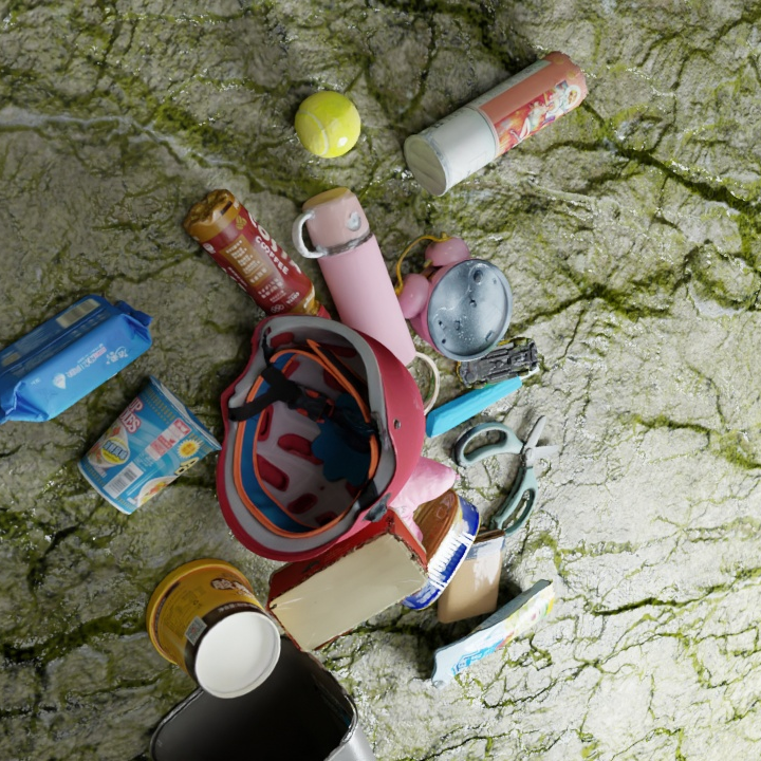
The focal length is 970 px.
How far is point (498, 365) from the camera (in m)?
1.157
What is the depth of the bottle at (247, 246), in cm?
97.2
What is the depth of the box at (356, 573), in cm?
104.5
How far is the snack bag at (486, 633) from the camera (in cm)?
124.7
